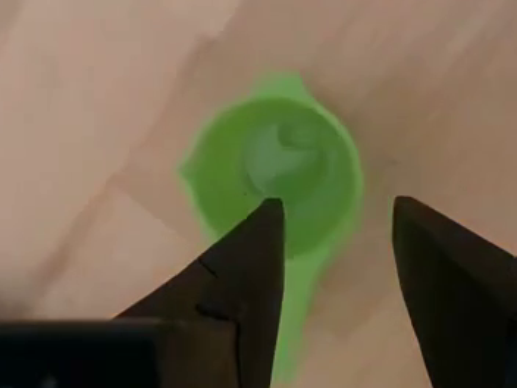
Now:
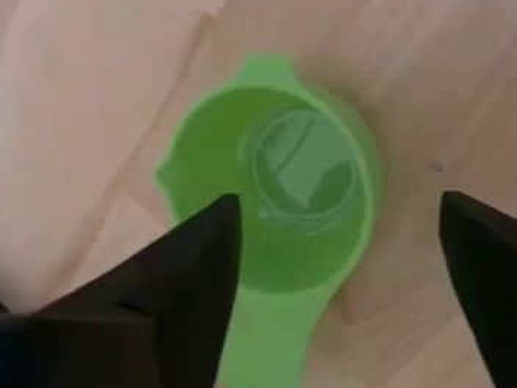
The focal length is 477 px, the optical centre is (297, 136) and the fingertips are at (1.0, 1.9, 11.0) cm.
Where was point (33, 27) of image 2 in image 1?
[28, 41]
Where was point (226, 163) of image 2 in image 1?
[229, 162]
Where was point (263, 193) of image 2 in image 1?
[258, 185]
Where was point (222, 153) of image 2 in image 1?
[228, 154]
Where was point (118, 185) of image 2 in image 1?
[109, 188]
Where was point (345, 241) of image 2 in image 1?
[324, 223]
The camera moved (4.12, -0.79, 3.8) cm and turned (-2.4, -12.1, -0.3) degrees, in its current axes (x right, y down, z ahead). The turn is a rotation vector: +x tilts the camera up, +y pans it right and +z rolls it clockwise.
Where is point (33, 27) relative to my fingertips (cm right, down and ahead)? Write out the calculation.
Match in image 1: (28, 41)
Lens distortion: small
With the camera's turn undone = (28, 41) rotated by (2.4, 12.1, 0.3) degrees = (147, 28)
Disparity in x = 147 − 33 = 114 px
Pixels from centre = 147 − 297 = -150 px
Depth = (focal length × move right − pixels from centre × move ahead) ÷ disparity = (477 × 4.12 − (-150) × 3.8) ÷ 114 = (1965.24 − (-570)) ÷ 114 = 2535.24 ÷ 114 = 22.2 cm
Right of the camera ≈ -12.4 cm
Down from the camera ≈ -5.2 cm
From the fingertips = (right, down, depth) − fingertips = (-12.4, -5.2, 22.2) − (1.0, 1.9, 11.0) = (-13.4, -7.1, 11.2) cm
Between the fingers? no
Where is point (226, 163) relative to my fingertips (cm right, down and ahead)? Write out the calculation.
Match in image 1: (229, 162)
Lens distortion: small
With the camera's turn undone = (229, 162) rotated by (2.4, 12.1, 0.3) degrees = (330, 142)
Disparity in x = 330 − 226 = 104 px
Pixels from centre = 330 − 297 = 33 px
Depth = (focal length × move right − pixels from centre × move ahead) ÷ disparity = (477 × 4.12 − 33 × 3.8) ÷ 104 = (1965.24 − 125.4) ÷ 104 = 1839.84 ÷ 104 = 17.7 cm
Right of the camera = (x − centre x) × depth ÷ focal length = (226 − 297) × 17.7 ÷ 477 = -2.6 cm
Down from the camera = (y − centre y) × depth ÷ focal length = (163 − 136) × 17.7 ÷ 477 = 1.0 cm
From the fingertips = (right, down, depth) − fingertips = (-2.6, 1.0, 17.7) − (1.0, 1.9, 11.0) = (-3.6, -0.9, 6.7) cm
Between the fingers? no
